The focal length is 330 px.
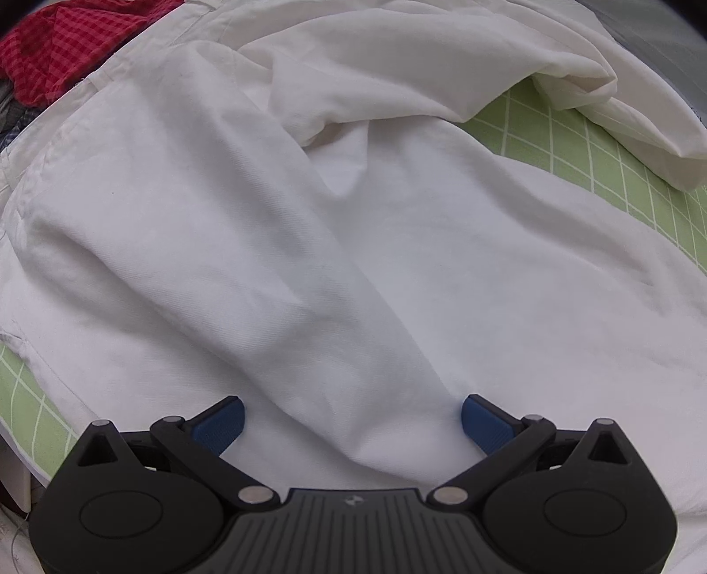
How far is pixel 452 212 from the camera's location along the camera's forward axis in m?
0.15

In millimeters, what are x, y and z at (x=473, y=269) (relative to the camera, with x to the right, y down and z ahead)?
(57, -26, 148)

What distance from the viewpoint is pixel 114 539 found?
0.127 feet

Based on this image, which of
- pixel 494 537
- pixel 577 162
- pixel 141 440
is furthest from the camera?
pixel 577 162

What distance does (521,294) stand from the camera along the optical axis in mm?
147

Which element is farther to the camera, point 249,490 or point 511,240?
point 511,240

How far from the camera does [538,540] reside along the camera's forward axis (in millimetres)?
42

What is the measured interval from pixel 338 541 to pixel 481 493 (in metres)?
0.03

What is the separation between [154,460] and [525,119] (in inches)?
12.23

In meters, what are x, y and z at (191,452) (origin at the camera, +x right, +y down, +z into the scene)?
(-0.042, 0.033, 0.074)

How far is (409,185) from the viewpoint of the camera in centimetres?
15.1

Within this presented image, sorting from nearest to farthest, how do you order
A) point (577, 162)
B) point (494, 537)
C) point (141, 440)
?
point (494, 537)
point (141, 440)
point (577, 162)

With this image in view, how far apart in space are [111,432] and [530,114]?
32.8cm

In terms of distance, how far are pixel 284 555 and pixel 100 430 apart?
7.2 cm

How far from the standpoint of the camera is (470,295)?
0.15 meters

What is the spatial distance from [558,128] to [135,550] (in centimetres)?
33.9

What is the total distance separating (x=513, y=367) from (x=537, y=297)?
0.04 m

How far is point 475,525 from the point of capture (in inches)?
1.98

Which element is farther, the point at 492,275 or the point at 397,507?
the point at 492,275

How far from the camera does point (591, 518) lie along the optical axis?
4.4 centimetres

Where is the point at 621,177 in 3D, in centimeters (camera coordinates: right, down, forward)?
(23.9, -13.1, 20.1)

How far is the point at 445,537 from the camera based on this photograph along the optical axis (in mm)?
48
